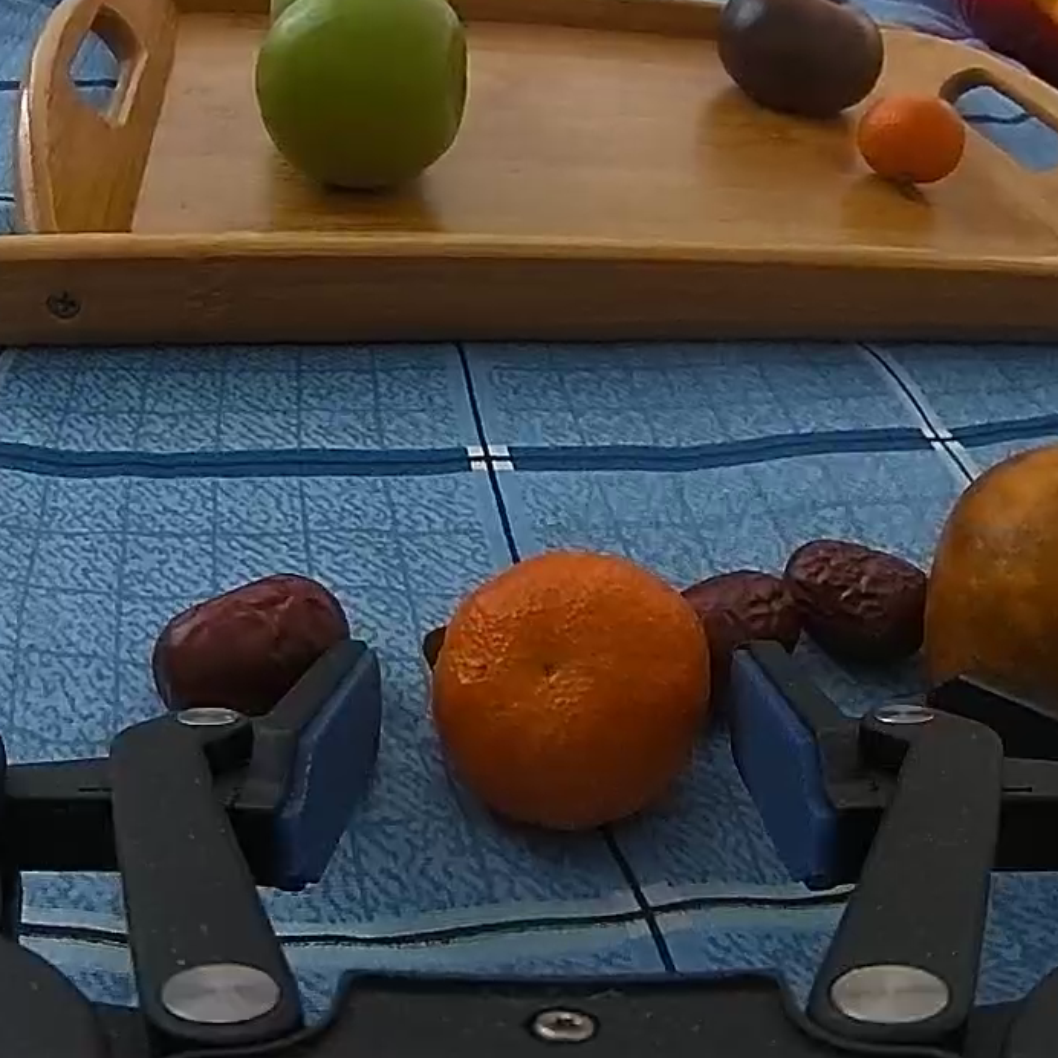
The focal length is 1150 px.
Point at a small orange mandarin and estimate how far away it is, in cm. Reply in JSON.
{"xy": [571, 688], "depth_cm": 14.4}
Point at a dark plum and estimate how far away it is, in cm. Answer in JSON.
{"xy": [798, 42], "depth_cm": 39.6}
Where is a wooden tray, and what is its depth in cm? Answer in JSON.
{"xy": [567, 295], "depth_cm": 26.0}
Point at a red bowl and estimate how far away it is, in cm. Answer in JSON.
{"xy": [997, 12], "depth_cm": 56.4}
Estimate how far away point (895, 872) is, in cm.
7.4
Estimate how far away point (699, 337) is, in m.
0.276
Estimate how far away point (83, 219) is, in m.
0.251
